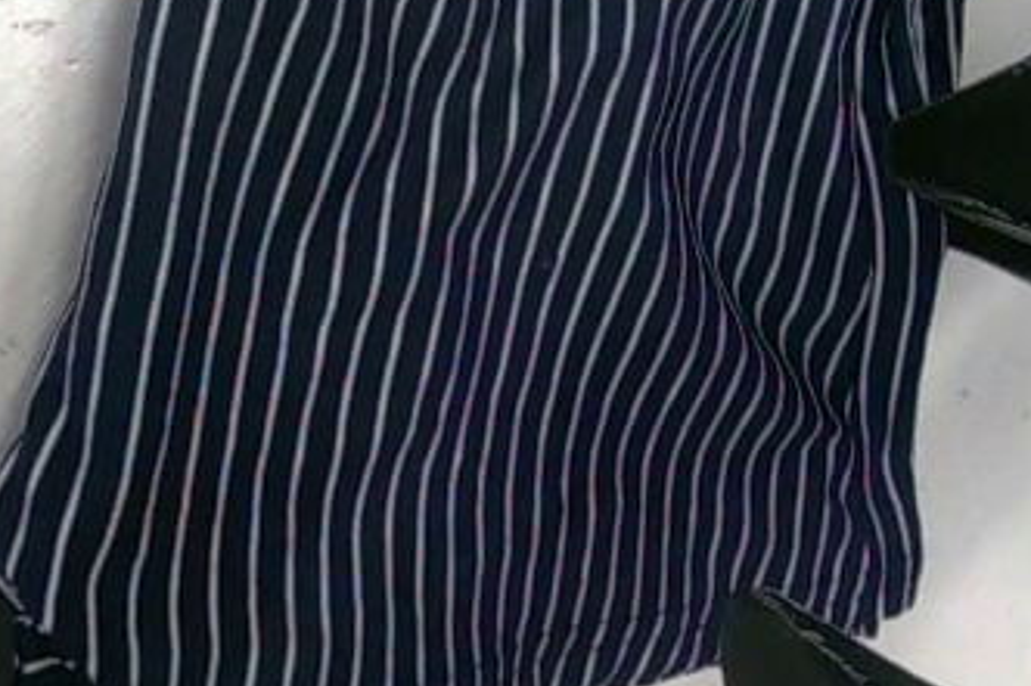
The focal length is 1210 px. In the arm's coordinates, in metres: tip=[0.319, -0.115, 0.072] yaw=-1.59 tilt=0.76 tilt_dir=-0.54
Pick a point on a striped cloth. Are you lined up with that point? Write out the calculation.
Striped cloth: at (495, 330)
Spot straight below the gripper: (230, 493)
Error right in the picture ≈ 0.050 m
Error up in the picture ≈ 0.024 m
Picture right, in the arm's axes = (cos(yaw), sin(yaw)) = (cos(-1.59), sin(-1.59)) = (-0.019, -1.000)
Picture up, in the arm's axes = (-sin(yaw), cos(yaw)) = (1.000, -0.019)
Move = error right * picture right + error up * picture up = 0.050 * (-0.019, -1.000) + 0.024 * (1.000, -0.019) = (0.023, -0.050) m
Target = tip + move = (0.319, -0.115) + (0.023, -0.050) = (0.342, -0.165) m
Distance to move = sqrt(0.023^2 + (-0.050)^2) = 0.055 m
Lined up (within 0.02 m)? 0.055 >= 0.02, so no
